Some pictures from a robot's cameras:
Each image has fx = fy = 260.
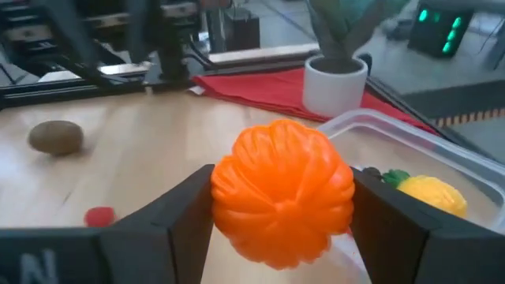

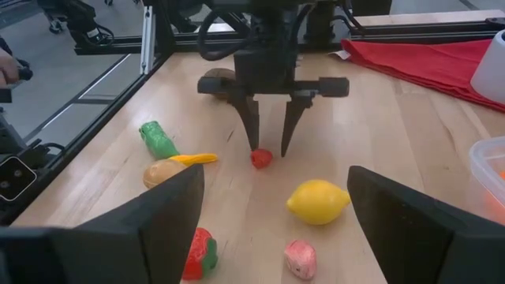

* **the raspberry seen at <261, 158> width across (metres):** 0.026
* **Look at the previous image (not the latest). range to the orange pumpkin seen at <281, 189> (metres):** 0.077
